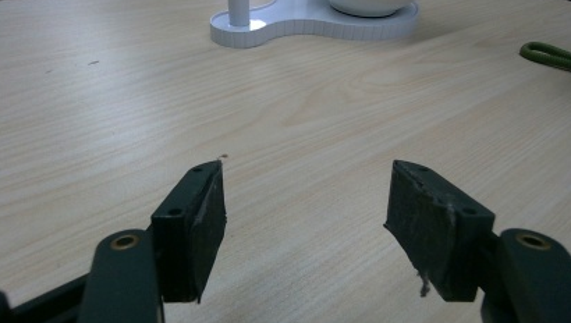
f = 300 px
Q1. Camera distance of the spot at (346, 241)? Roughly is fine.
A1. 141 mm

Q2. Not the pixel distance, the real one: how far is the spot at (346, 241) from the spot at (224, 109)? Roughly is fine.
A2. 124 mm

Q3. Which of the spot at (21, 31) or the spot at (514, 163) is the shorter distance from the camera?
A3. The spot at (514, 163)

